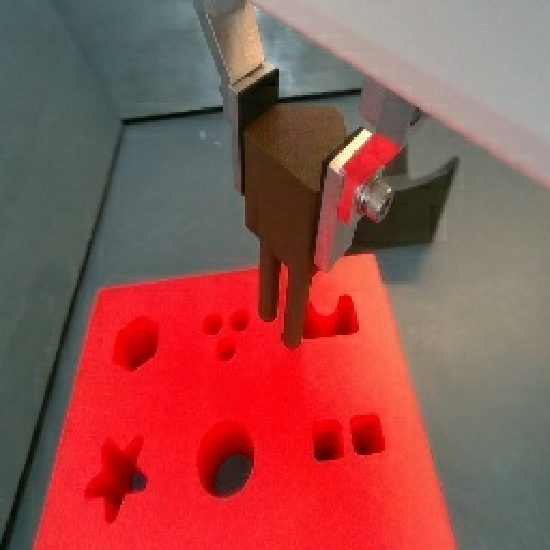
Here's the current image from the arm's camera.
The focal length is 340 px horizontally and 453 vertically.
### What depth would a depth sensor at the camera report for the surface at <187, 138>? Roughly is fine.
18in

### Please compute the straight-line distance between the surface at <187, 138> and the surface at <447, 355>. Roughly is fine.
14in

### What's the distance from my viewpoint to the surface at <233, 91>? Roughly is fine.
5in

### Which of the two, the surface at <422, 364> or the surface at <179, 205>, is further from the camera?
the surface at <179, 205>

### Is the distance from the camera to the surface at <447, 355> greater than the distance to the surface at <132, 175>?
nope

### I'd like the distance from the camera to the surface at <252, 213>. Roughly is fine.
6in

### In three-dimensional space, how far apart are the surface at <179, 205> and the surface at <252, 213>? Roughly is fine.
10in

